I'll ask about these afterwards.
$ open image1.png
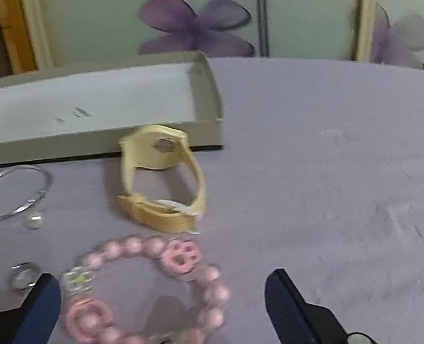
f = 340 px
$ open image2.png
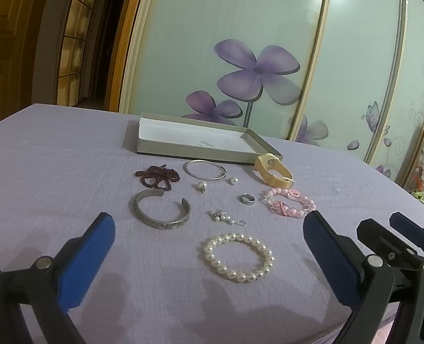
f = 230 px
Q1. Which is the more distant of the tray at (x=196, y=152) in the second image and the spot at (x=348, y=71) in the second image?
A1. the spot at (x=348, y=71) in the second image

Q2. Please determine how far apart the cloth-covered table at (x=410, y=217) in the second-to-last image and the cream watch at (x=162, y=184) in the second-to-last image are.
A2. approx. 18.7 centimeters

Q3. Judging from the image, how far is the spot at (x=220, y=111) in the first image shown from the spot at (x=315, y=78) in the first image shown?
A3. approx. 20.0 centimeters

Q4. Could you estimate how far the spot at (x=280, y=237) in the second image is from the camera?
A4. approx. 26.7 centimeters

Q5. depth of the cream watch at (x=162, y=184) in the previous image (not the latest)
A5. approx. 24.4 centimeters

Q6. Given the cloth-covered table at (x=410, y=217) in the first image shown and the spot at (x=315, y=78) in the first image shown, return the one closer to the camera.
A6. the cloth-covered table at (x=410, y=217) in the first image shown

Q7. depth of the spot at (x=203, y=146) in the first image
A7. approx. 27.7 centimeters

